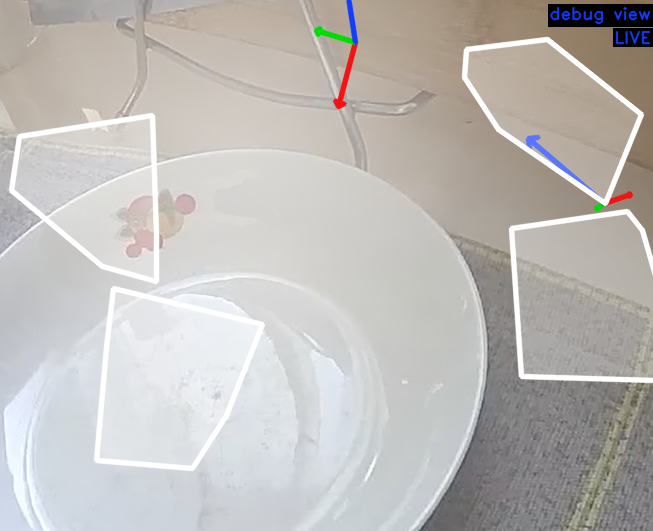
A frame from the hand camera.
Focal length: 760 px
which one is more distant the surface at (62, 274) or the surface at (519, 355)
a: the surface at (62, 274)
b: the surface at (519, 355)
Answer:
a
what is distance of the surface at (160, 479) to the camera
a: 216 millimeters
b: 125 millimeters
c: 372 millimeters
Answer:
a
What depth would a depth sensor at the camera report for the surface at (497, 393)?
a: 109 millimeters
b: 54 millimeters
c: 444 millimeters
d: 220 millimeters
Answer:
d
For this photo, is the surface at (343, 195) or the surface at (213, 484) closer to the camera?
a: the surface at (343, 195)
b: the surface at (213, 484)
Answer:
b
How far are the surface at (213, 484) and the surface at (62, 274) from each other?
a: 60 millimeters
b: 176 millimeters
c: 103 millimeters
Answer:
c
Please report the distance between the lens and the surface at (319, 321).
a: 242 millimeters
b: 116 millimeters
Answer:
a
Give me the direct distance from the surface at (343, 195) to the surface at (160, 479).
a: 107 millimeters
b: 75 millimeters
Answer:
a
